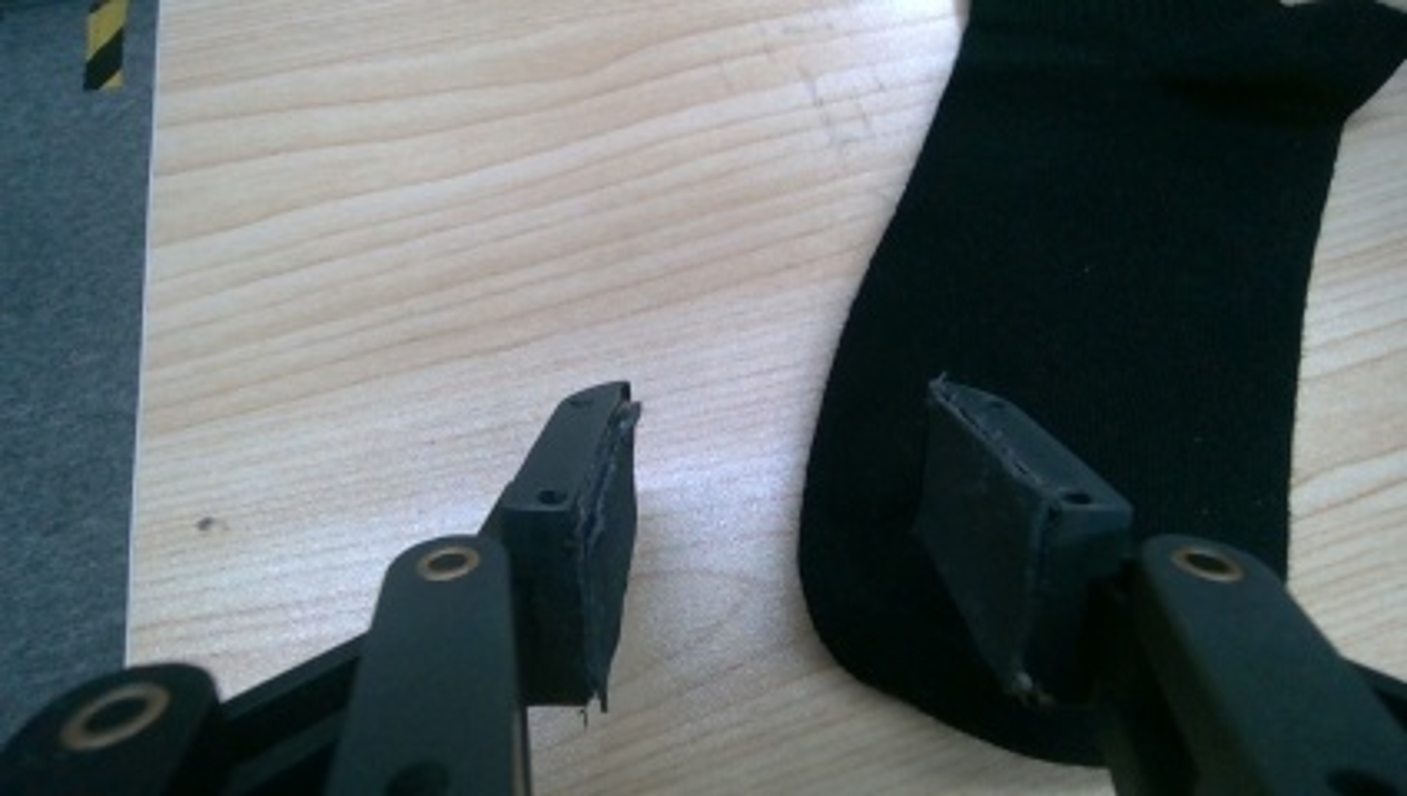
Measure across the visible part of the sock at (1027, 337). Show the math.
Actual size ≈ 8.4 cm
Edge pixels: (857, 298), (1293, 400)
Size in the image = sqrt((1293 - 857)^2 + (400 - 298)^2) = 448 px
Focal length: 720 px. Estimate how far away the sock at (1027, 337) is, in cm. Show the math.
Depth = focal length * actual size / size in the image = 720 * 8.4 / 448 = 13.5 cm
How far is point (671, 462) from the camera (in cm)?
12.9
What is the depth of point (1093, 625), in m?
0.071
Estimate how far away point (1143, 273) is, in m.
0.147
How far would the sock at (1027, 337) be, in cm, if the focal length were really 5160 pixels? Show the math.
Depth = focal length * actual size / size in the image = 5160 * 8.4 / 448 = 96.8 cm
